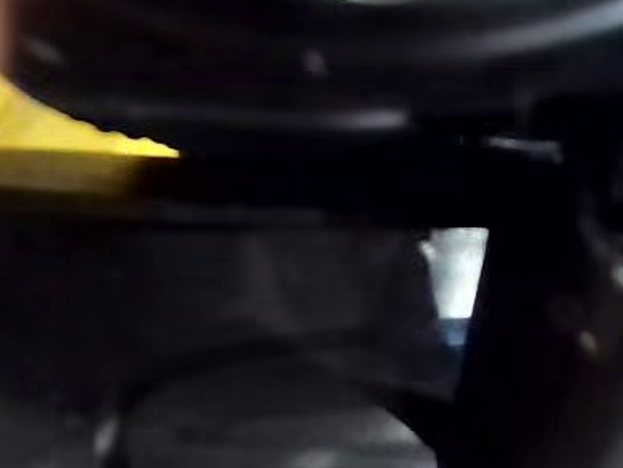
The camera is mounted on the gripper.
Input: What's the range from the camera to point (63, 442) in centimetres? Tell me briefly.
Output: I'd estimate 11.7 centimetres.
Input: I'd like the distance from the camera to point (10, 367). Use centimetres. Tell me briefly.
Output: Estimated at 11.0 centimetres.
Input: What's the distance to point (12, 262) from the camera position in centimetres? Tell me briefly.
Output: It's roughly 10.1 centimetres from the lens.
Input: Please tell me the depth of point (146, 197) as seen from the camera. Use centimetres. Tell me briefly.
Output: Point (146, 197) sits about 7.1 centimetres away.
